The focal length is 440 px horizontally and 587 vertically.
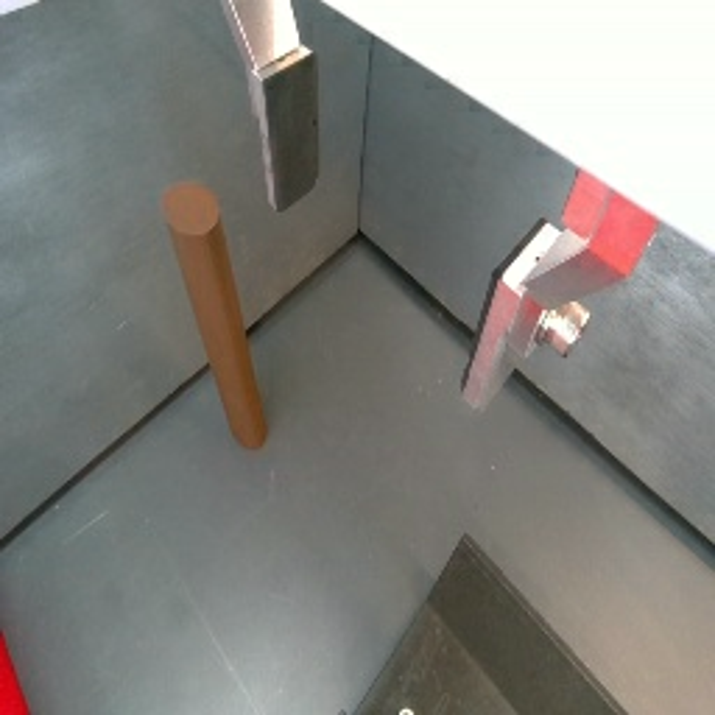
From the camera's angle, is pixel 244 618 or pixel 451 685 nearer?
pixel 451 685

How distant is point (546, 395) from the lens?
0.336m

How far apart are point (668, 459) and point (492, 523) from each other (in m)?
0.120

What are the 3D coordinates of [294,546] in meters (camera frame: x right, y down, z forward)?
(-0.035, 0.090, 0.284)

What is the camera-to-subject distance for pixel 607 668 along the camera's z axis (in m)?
0.251

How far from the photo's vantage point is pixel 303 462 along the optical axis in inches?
12.25

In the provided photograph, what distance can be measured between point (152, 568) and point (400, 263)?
0.856ft

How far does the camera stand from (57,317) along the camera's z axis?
28.7 cm

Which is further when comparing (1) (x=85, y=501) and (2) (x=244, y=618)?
(1) (x=85, y=501)

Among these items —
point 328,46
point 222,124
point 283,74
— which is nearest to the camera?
point 283,74

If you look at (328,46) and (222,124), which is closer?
(222,124)

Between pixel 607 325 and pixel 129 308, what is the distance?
1.108 ft

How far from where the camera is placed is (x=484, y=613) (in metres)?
0.243

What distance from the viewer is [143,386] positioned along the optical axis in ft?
1.038

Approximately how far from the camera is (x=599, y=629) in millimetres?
260

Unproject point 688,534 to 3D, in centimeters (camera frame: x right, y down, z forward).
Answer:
(22.4, 8.6, 28.6)

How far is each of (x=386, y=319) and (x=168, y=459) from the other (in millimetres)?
189

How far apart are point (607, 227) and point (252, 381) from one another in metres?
0.222

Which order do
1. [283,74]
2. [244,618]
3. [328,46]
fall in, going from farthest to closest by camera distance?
[328,46]
[244,618]
[283,74]

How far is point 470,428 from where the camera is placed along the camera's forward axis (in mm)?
324

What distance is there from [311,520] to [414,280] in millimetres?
187

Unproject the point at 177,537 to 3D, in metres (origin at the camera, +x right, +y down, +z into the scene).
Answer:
(-0.113, 0.087, 0.286)

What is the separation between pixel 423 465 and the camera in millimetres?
310
